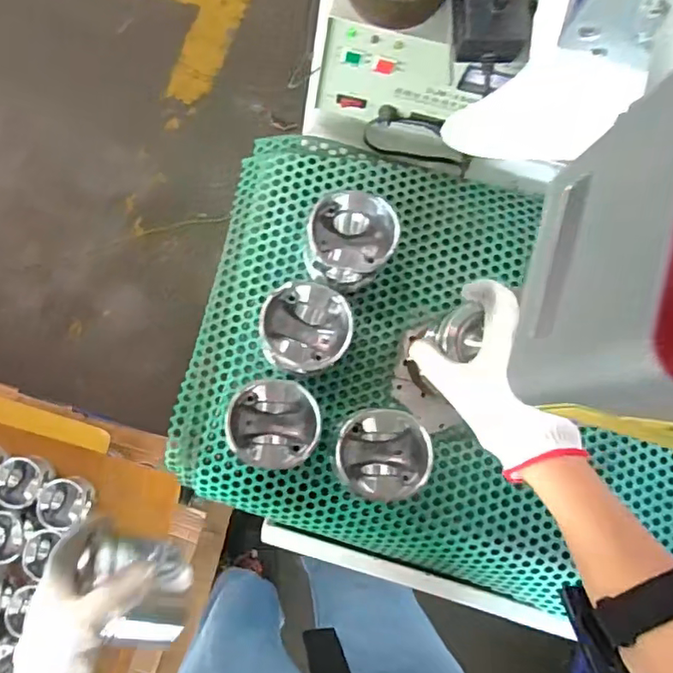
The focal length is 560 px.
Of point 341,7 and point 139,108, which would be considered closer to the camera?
point 341,7

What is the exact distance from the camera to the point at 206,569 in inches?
41.00

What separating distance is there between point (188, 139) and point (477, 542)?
1.162 meters

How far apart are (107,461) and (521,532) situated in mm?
711

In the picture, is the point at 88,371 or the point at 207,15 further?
the point at 207,15

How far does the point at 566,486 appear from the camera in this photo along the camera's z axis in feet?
1.320

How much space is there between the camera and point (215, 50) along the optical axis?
1406mm

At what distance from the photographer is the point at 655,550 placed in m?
0.373

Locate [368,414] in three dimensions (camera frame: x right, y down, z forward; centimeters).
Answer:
(2.4, 6.7, 48.2)

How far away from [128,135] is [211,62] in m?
0.291

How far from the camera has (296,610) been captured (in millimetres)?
1148

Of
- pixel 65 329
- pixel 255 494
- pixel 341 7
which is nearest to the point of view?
pixel 341 7

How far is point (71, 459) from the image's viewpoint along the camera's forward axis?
0.946 metres

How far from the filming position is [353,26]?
1.617 ft

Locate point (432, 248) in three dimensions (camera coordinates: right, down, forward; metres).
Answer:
(0.093, -0.087, 0.586)

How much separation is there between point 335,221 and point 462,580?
0.383m

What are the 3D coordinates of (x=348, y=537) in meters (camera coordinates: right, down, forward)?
(0.009, 0.199, 0.556)

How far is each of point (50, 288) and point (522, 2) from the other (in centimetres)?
112.7

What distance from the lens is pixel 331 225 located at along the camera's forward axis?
530 millimetres

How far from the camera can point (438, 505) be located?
542mm

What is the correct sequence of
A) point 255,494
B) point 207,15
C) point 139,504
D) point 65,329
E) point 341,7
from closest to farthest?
point 341,7, point 255,494, point 139,504, point 65,329, point 207,15

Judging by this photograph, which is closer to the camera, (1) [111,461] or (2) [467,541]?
(2) [467,541]

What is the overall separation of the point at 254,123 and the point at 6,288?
2.371ft
